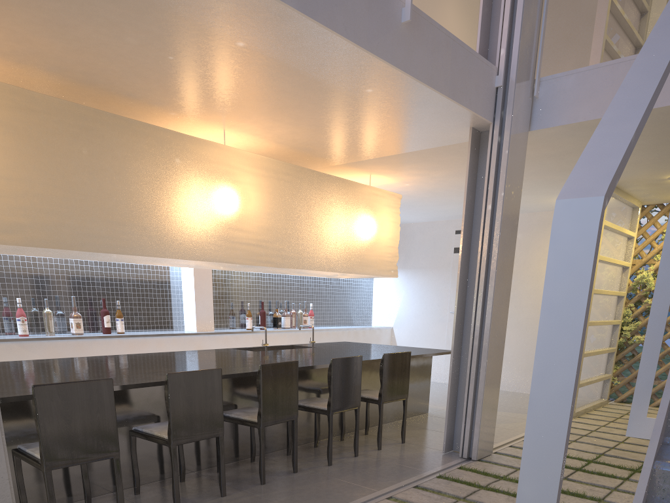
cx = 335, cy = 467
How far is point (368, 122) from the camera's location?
1923mm

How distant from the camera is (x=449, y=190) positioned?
3042 millimetres

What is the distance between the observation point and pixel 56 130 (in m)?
1.59

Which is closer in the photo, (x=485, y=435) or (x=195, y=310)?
(x=485, y=435)

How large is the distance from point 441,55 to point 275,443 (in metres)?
1.43

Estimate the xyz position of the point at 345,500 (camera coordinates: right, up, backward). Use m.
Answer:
(0.03, -0.11, -1.74)

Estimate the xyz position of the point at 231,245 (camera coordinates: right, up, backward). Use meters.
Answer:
(-0.41, 0.88, -2.13)

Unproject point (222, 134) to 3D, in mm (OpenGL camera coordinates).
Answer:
(-440, 1300, -2099)

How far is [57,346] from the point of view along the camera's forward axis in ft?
8.55

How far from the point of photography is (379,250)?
9.23 feet

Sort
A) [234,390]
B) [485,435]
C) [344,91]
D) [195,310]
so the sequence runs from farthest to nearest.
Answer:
[195,310], [485,435], [234,390], [344,91]

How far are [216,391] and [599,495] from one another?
4.35ft

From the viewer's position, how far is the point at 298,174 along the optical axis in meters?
2.31

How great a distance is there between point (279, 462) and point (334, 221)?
3.99 ft

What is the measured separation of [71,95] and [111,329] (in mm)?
1399

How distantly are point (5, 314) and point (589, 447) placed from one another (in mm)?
2835

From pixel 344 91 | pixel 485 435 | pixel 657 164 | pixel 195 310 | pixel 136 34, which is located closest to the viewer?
pixel 136 34

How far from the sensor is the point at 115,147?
1724 millimetres

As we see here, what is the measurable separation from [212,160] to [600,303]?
7.68 feet

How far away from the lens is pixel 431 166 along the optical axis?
2.50 metres

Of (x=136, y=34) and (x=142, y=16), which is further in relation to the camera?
(x=136, y=34)

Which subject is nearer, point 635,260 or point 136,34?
point 136,34

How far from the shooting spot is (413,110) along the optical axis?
1789mm
